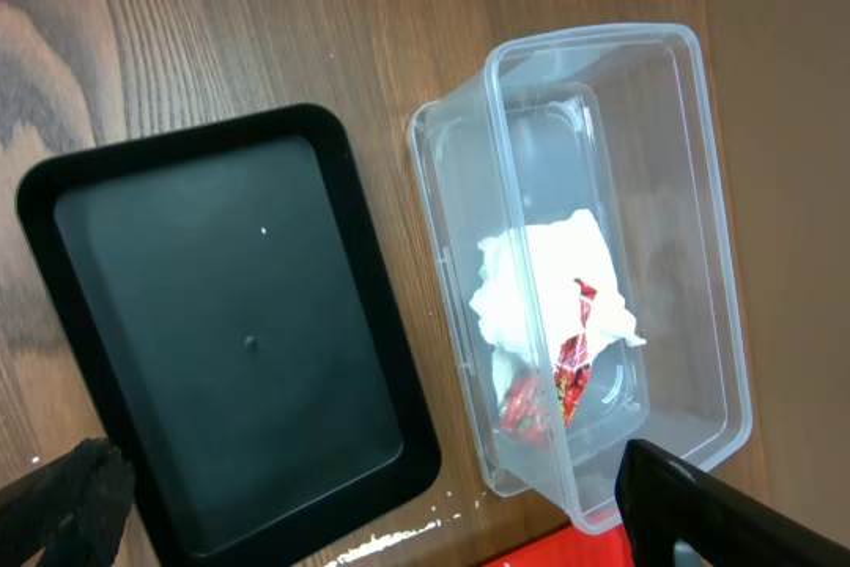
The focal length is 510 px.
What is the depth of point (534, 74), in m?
0.36
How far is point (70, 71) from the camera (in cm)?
29.5
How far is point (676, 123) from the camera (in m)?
0.38
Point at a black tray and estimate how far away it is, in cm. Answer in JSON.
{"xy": [200, 227], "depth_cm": 32.5}
